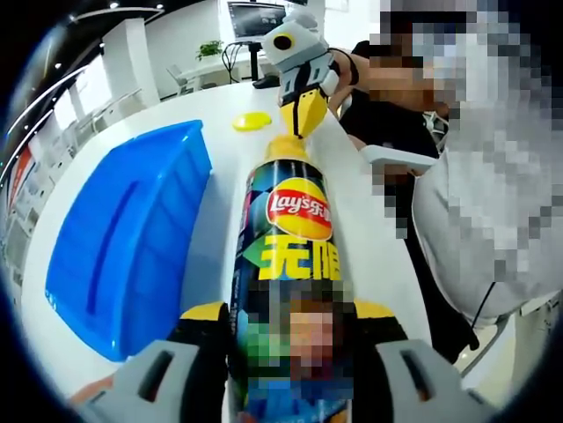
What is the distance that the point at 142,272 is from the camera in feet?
0.268

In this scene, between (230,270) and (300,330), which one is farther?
(230,270)

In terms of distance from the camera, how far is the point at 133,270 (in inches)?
2.86

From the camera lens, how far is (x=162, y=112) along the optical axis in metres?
0.435

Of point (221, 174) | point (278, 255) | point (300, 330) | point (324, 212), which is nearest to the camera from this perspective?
point (300, 330)

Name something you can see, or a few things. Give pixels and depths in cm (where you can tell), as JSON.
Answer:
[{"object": "lid", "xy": [252, 121], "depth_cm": 29.7}, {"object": "white table", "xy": [220, 115], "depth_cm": 34.9}, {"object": "blue box", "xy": [123, 247]}]

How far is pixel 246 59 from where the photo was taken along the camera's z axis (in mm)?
1266

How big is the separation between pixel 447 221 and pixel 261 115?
13.88 inches

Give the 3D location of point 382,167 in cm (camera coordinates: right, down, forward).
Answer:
(23.0, -11.5, 39.8)

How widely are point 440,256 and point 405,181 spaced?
0.212m

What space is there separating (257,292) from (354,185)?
0.174 meters

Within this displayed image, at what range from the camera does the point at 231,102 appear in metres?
0.400

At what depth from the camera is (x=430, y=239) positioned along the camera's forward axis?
0.218 meters

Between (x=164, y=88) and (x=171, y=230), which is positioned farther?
(x=164, y=88)

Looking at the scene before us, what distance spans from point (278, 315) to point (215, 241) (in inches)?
4.51

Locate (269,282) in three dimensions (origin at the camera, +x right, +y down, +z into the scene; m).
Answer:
(-0.008, 0.031, 0.081)

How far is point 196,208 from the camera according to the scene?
178 millimetres

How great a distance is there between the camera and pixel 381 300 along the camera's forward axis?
0.424ft
